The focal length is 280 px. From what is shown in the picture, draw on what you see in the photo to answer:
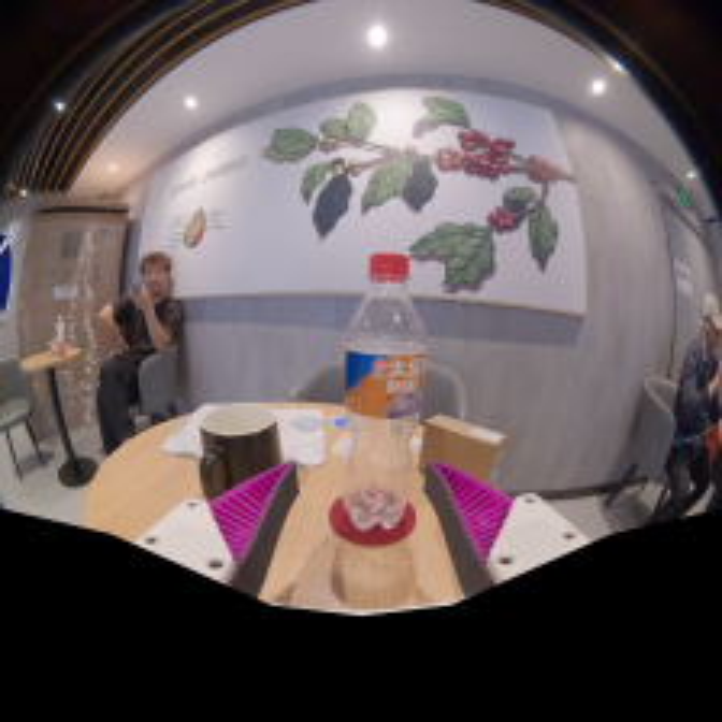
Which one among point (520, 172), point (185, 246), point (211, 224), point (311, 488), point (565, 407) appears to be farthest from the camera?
point (185, 246)

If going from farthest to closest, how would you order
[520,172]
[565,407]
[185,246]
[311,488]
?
1. [185,246]
2. [565,407]
3. [520,172]
4. [311,488]

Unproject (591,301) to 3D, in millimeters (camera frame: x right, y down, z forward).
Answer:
(1121, -285, 998)

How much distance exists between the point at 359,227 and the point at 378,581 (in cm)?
128.2

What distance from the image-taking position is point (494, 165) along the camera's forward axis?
0.955 metres

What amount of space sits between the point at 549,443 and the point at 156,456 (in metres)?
1.596

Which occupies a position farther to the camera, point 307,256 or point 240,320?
point 240,320

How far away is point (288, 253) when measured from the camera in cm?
130.8

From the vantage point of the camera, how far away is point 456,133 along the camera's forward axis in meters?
0.956

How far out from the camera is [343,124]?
3.524 ft

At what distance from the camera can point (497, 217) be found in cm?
102.0

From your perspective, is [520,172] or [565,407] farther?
[565,407]

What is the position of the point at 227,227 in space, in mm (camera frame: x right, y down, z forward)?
(-779, -772, 1376)

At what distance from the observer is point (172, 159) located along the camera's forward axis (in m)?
1.413

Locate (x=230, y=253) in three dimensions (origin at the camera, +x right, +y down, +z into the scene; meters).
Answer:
(-0.744, -0.608, 1.402)

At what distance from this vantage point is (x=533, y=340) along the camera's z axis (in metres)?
1.125

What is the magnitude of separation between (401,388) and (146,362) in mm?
1695

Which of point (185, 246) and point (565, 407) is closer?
point (565, 407)

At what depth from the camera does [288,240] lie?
1.293 meters

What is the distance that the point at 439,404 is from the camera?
3.252 feet

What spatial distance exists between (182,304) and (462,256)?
5.718ft

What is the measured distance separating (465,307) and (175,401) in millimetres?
2108

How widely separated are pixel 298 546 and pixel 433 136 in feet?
4.962
